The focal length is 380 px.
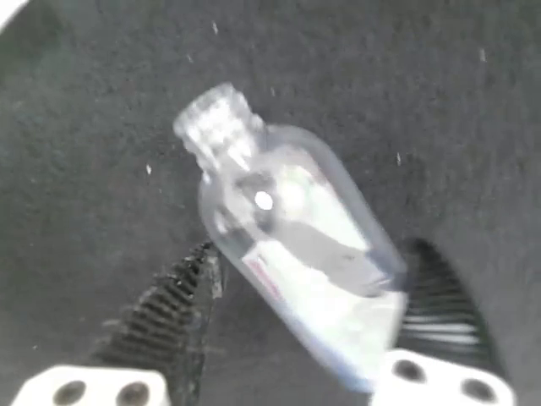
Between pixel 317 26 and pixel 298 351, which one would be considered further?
pixel 298 351

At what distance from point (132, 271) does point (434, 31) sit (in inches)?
5.05

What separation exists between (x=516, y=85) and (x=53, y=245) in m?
0.164

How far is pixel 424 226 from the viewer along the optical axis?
0.150m

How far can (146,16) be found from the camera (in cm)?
10.4

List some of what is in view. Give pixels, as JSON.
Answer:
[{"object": "uncapped clear bottle", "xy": [286, 220]}]

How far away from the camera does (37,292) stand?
0.466 ft

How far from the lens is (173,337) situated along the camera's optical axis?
0.091 meters

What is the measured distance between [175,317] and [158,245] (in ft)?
0.151

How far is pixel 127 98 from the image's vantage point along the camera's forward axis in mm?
114

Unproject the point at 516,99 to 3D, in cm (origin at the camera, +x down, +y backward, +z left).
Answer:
(-3.3, -12.8, -8.4)

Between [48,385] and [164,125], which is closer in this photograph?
[48,385]

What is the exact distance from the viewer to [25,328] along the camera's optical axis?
5.89 inches

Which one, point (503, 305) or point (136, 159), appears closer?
point (136, 159)

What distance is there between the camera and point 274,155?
0.116 meters

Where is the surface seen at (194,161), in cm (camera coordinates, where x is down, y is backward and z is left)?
(-1.2, -12.3, 2.2)

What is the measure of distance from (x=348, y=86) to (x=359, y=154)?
0.93 inches

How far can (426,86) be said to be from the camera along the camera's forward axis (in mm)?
122
